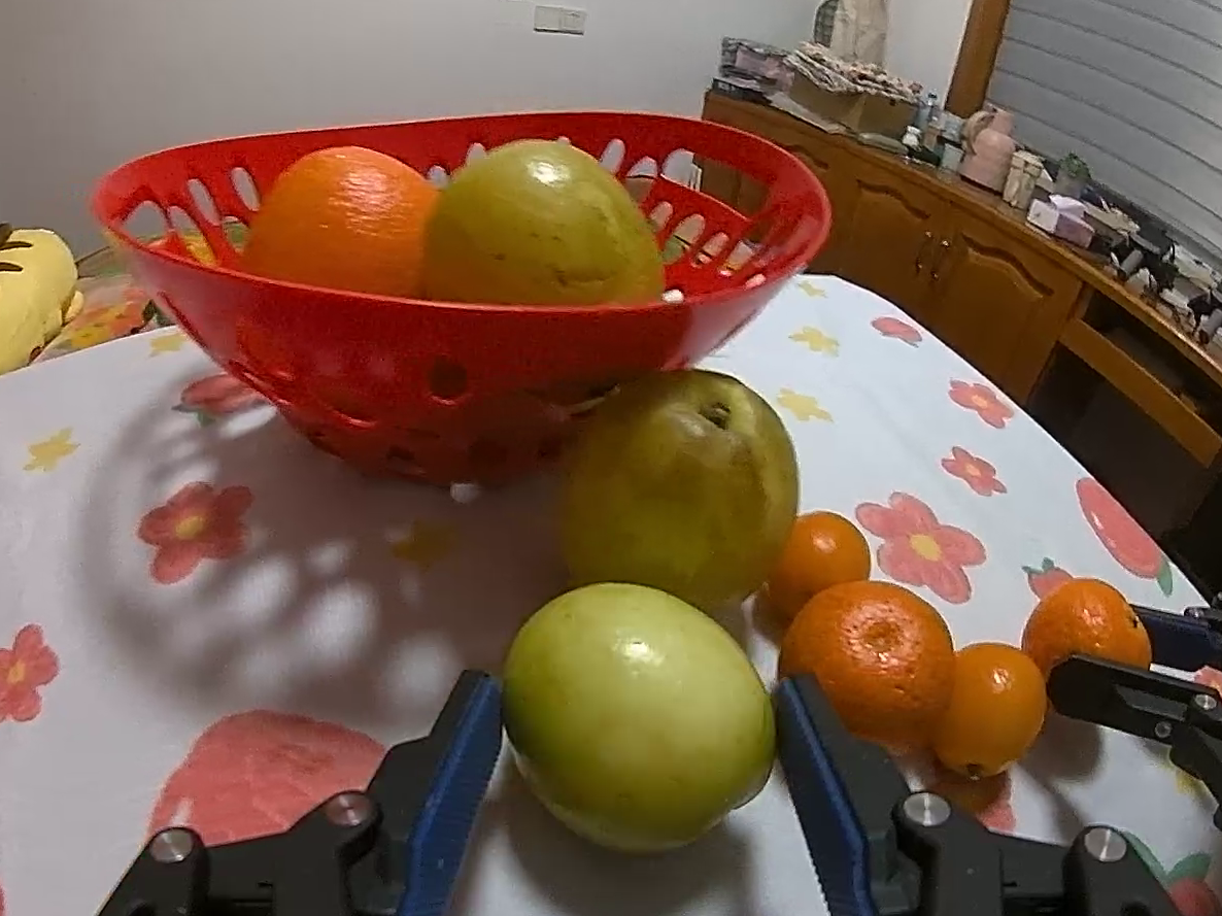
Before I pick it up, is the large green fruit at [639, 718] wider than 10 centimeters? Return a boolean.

False

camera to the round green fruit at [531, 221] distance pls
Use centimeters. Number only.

12.6

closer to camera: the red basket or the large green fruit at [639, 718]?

large green fruit

